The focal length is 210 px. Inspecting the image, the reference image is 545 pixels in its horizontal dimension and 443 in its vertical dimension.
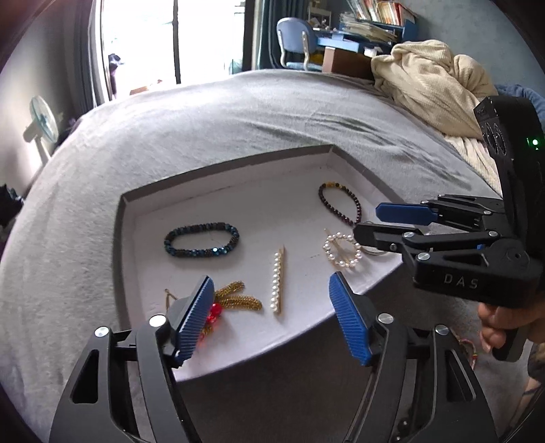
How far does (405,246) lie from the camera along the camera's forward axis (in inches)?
4.39

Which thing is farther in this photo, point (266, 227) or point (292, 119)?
point (292, 119)

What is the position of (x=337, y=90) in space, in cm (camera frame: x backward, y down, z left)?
(-72.1, -56.5, -27.3)

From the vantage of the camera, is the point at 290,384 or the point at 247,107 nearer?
the point at 290,384

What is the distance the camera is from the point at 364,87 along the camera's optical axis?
0.84 meters

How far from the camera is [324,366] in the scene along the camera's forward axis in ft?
0.42

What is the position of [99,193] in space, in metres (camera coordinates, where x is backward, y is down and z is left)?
(-0.232, -0.048, 0.258)

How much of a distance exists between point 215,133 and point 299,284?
0.32m

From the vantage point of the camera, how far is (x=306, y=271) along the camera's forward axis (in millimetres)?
187

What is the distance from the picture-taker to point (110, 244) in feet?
0.59

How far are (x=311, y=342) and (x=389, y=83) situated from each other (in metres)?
1.21

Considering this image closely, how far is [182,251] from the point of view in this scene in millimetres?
180

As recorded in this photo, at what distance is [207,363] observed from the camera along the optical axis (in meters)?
0.12

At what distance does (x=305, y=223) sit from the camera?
226mm

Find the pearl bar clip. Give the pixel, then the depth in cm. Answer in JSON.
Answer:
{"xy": [278, 283], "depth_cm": 17.4}

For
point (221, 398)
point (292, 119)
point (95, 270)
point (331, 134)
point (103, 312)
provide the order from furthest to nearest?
point (292, 119) → point (331, 134) → point (95, 270) → point (103, 312) → point (221, 398)

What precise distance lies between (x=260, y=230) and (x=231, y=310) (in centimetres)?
8.8

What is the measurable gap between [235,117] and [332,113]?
10.22 inches
